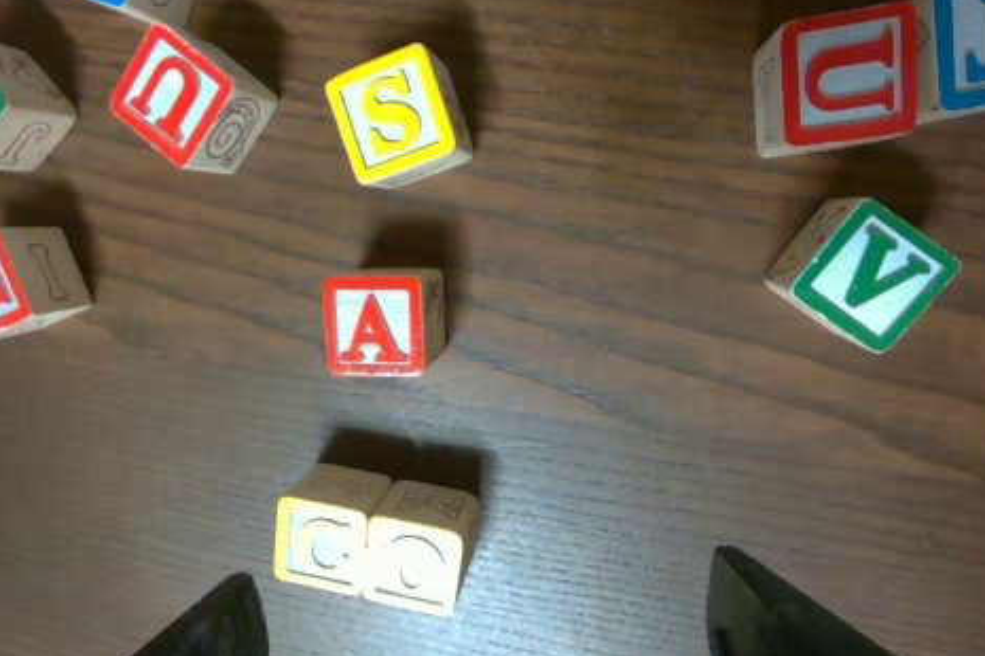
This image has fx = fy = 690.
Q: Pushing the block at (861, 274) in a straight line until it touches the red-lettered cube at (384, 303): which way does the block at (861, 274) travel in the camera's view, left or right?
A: Left
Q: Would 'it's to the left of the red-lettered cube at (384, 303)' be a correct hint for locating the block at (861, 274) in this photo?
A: No
